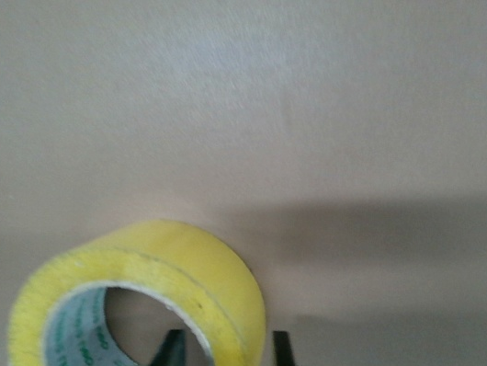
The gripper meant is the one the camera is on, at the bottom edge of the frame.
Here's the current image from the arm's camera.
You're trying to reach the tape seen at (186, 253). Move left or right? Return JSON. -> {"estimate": "left"}
